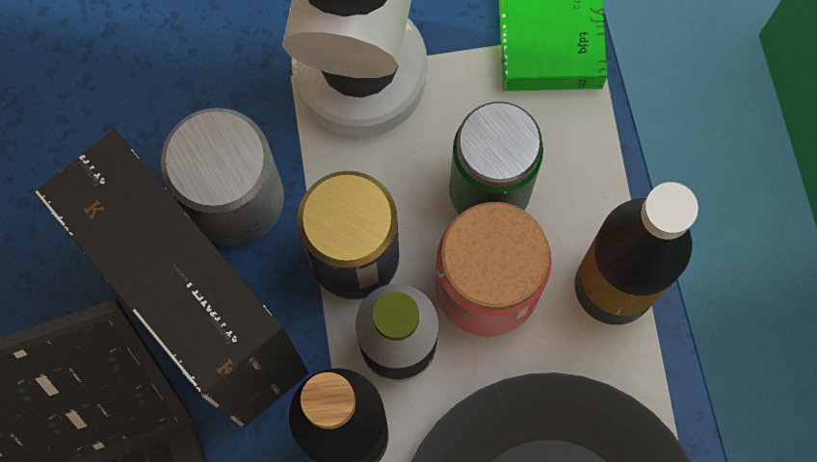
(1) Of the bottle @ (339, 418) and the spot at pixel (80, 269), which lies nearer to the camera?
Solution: The bottle @ (339, 418).
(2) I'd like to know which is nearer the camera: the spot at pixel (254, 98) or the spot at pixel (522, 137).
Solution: The spot at pixel (522, 137).
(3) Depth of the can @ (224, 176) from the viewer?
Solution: 92.2 centimetres.
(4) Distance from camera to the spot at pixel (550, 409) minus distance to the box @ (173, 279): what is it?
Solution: 17.4 centimetres.
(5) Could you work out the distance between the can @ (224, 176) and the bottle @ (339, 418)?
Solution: 22.9 centimetres.
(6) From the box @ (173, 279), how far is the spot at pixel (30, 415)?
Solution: 16.6 centimetres.
